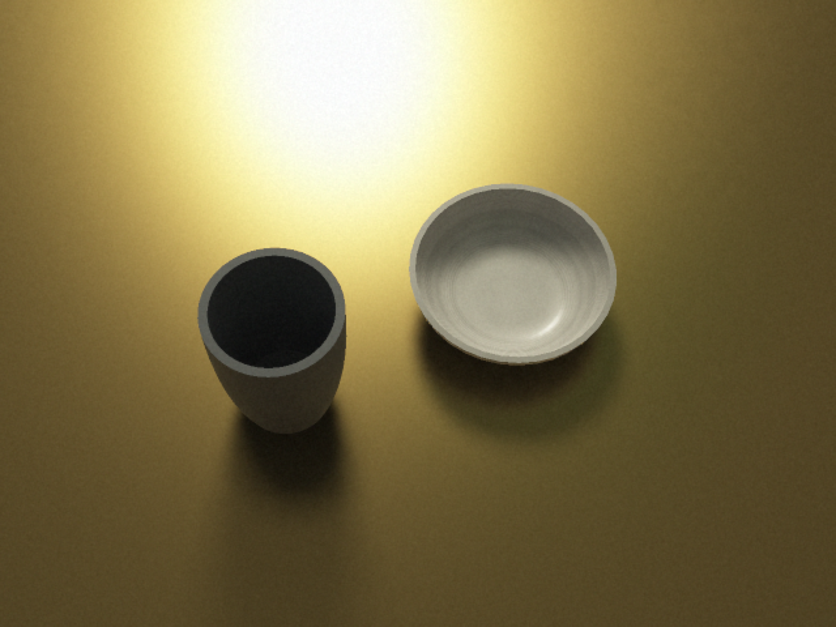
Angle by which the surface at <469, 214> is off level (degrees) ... 55
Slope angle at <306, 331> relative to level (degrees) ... 81
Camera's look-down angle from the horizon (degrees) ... 62
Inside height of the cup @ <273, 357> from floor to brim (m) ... 0.074
